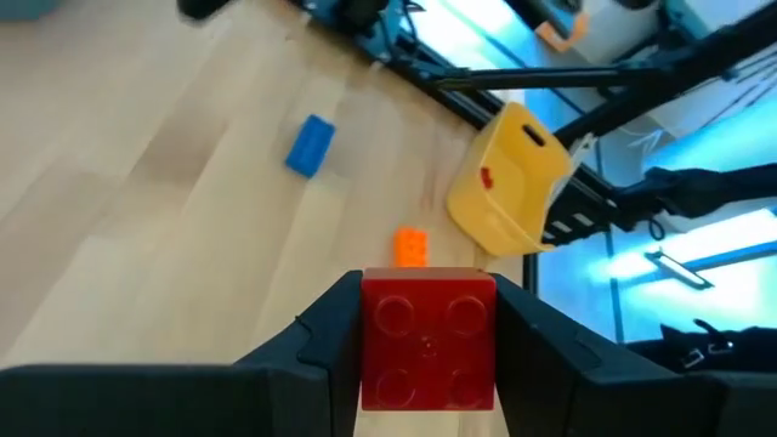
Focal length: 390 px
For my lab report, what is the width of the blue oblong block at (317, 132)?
0.033 metres
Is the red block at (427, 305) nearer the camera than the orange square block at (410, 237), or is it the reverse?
the red block
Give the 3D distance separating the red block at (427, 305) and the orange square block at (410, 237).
0.352 metres
